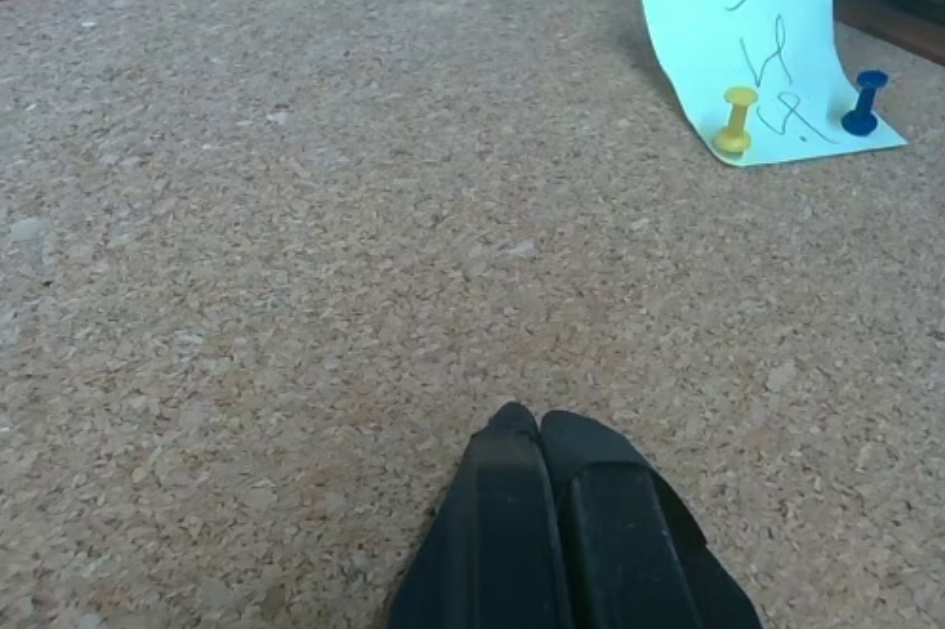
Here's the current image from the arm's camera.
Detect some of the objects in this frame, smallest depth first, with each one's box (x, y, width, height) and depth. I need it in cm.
1. yellow push pin: [713, 87, 46, 69], 16.1 cm
2. blue push pin: [840, 70, 48, 67], 17.2 cm

